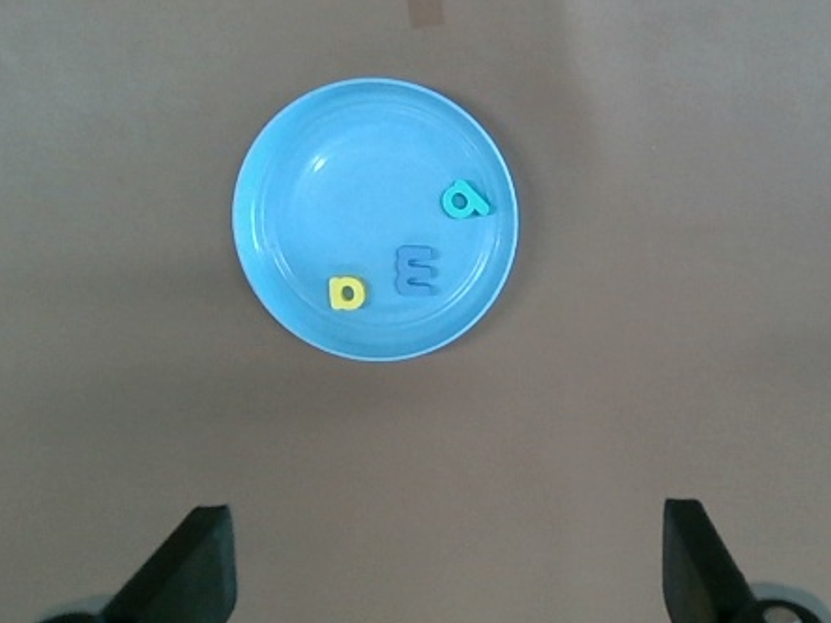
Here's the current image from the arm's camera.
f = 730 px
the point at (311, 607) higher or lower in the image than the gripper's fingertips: lower
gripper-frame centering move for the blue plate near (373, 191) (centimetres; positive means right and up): (-7.9, 6.7)
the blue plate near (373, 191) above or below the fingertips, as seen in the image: above
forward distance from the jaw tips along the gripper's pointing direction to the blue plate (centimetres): 36.1
